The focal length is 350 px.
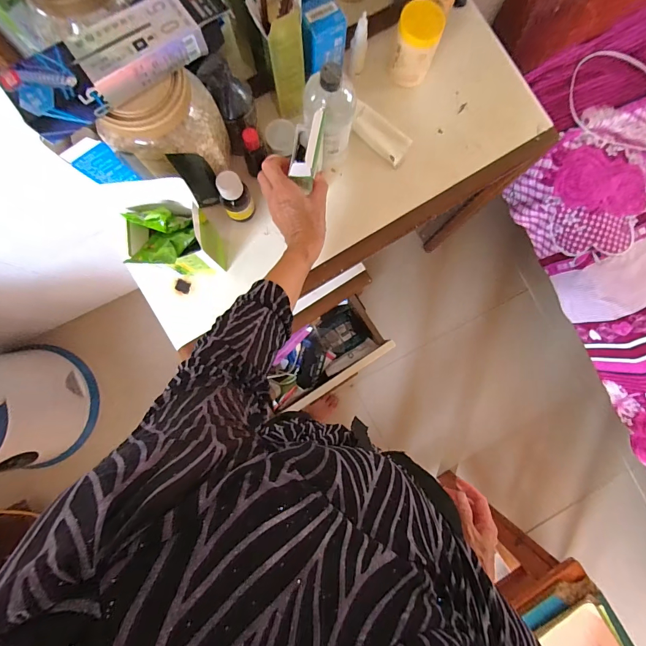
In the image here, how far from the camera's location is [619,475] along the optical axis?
1.298 m

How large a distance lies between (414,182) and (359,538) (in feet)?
1.890

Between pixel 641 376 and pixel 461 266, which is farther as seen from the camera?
pixel 461 266

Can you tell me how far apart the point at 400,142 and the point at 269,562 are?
0.653 meters

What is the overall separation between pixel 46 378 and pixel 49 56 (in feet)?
3.422

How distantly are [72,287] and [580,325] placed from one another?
1.709 meters

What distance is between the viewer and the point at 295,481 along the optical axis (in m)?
0.203

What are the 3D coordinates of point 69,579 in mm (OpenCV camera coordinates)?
(-86, 87, 123)

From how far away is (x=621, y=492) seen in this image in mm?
1312

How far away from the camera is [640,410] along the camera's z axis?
97.0 centimetres

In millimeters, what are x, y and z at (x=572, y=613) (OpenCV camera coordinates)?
(459, 533, 627)

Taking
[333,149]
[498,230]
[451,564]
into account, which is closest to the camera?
[451,564]

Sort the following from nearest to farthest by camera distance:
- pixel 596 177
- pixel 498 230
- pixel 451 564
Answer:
pixel 451 564 < pixel 596 177 < pixel 498 230

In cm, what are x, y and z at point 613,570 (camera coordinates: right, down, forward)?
(118.4, 100.7, 138.5)

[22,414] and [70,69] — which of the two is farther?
[22,414]

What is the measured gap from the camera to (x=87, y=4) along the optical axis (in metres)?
0.420

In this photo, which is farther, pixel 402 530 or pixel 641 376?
pixel 641 376

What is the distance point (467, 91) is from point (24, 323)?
1451mm

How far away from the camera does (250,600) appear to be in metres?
0.149

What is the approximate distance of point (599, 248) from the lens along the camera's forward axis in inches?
36.36

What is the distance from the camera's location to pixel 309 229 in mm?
467

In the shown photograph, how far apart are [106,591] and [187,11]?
18.49 inches

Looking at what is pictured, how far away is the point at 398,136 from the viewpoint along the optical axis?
2.044 ft
